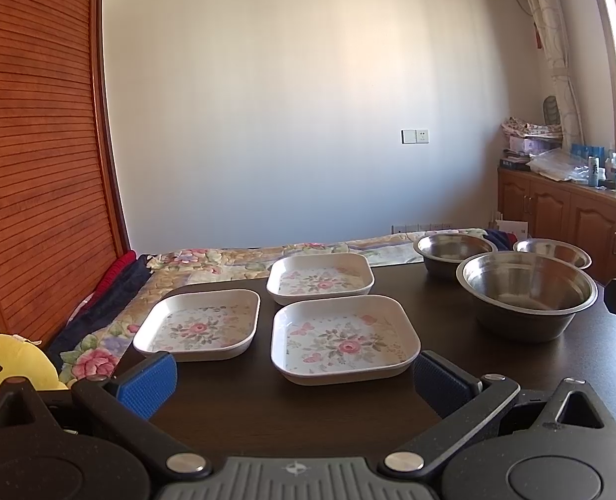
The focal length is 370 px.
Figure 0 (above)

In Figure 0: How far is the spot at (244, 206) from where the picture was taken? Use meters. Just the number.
2.21

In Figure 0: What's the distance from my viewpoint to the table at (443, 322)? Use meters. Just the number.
0.40

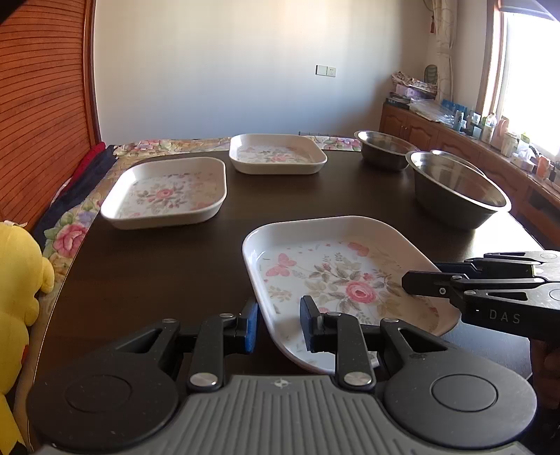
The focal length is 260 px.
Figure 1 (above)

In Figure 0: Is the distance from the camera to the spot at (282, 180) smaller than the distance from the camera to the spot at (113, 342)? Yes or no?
no

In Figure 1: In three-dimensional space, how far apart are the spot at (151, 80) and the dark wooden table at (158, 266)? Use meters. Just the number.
2.02

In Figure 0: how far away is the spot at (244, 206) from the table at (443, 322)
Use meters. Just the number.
1.92

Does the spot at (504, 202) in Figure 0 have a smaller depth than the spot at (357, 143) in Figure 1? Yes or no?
no

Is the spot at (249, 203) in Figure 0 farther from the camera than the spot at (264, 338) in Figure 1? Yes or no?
yes

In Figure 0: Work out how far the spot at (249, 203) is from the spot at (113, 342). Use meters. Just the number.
1.51

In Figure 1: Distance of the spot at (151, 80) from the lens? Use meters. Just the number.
1.51

